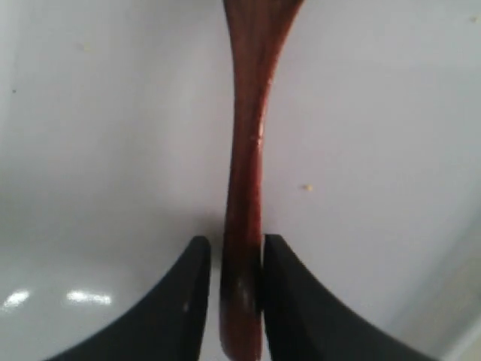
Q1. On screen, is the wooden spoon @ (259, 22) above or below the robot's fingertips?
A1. Above.

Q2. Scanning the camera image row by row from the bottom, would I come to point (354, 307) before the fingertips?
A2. Yes.

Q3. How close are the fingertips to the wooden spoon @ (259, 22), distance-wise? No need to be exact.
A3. About 7 cm.

